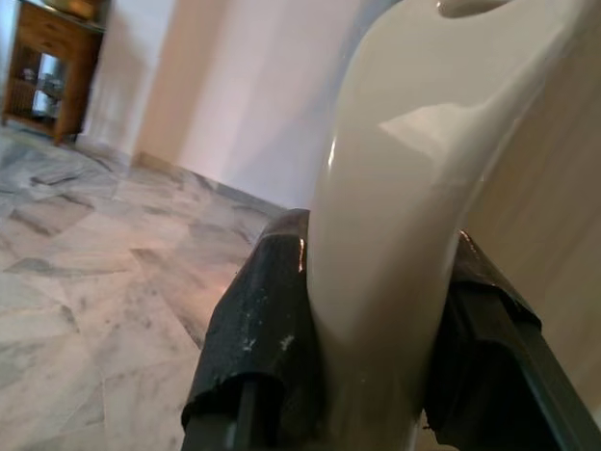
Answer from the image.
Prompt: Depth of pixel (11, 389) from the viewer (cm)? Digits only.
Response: 86

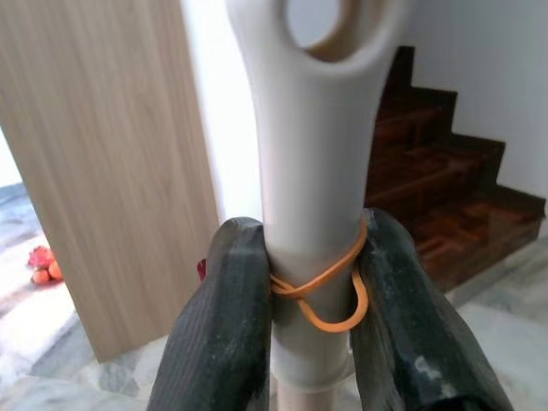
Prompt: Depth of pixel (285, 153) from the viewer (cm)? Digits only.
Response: 7

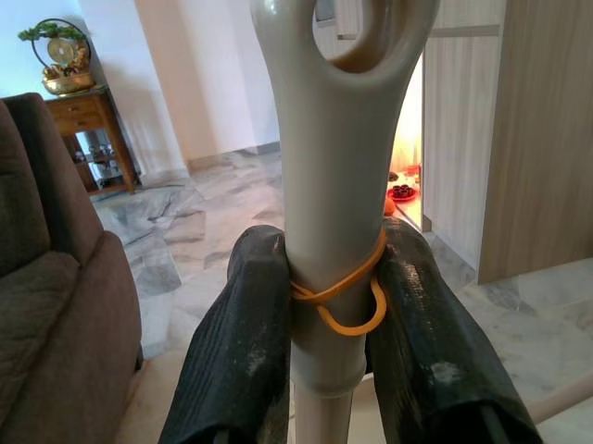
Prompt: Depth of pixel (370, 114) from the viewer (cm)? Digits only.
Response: 6

